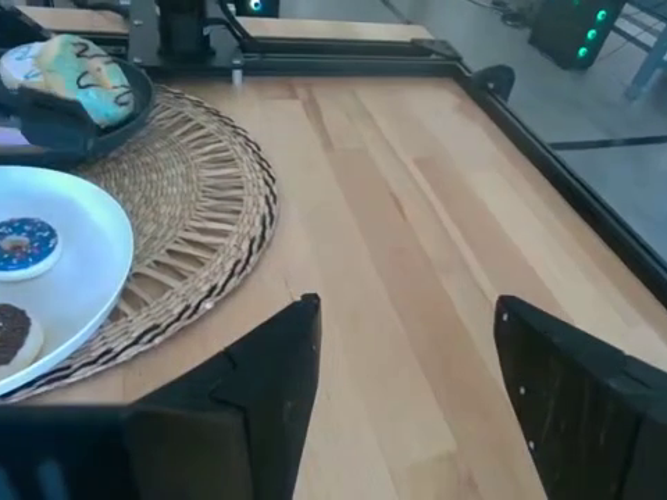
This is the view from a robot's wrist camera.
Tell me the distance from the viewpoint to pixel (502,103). around 23.2 inches
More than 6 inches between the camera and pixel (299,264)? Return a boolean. true
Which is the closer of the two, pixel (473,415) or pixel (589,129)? pixel (473,415)
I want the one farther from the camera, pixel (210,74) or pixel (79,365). pixel (210,74)
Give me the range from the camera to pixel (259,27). around 26.1 inches
